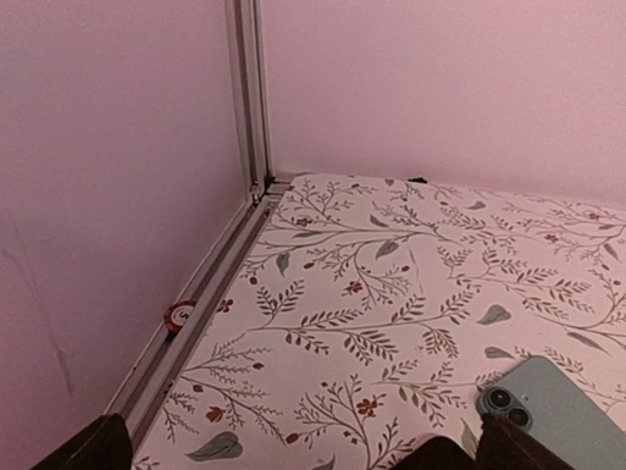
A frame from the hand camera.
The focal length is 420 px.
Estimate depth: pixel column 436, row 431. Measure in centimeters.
23 centimeters

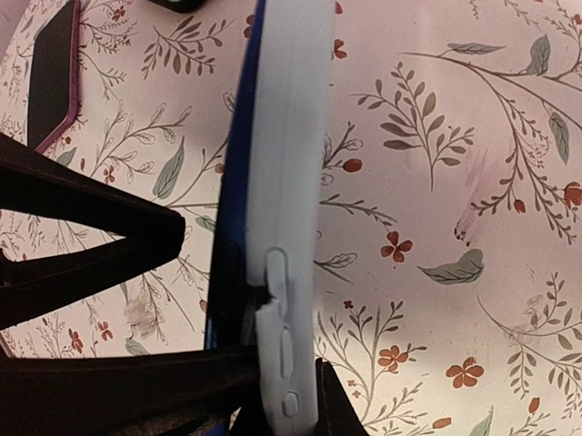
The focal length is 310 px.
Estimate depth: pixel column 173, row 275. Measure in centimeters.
15 centimeters

